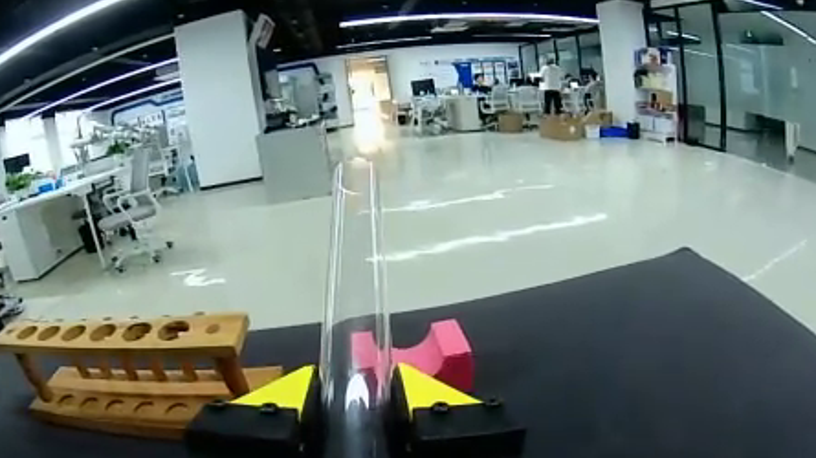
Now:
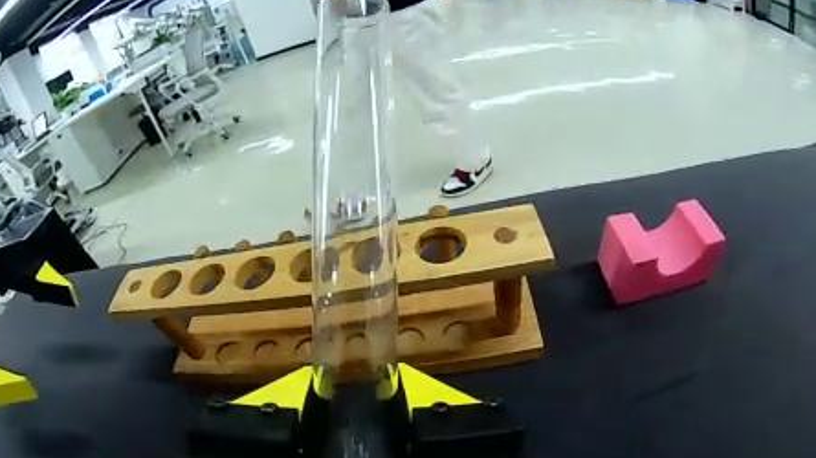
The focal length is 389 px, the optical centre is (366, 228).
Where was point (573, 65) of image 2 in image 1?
[497, 213]
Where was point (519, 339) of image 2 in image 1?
hidden
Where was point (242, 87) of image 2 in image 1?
[182, 213]
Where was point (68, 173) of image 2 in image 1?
[6, 256]
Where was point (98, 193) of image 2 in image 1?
[30, 285]
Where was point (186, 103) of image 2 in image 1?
[125, 219]
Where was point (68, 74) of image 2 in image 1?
[26, 157]
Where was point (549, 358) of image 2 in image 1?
hidden
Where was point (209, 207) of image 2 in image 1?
hidden
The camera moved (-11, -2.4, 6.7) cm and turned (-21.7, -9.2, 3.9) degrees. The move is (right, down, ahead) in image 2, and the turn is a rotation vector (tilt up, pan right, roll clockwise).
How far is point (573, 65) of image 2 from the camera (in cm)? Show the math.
In image 1: (497, 213)
Lens distortion: too large to triangulate
Depth by eye ≈ 243.7 cm
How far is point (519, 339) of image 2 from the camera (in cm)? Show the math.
In image 1: hidden, so can't triangulate
Depth by eye ≈ 19.5 cm
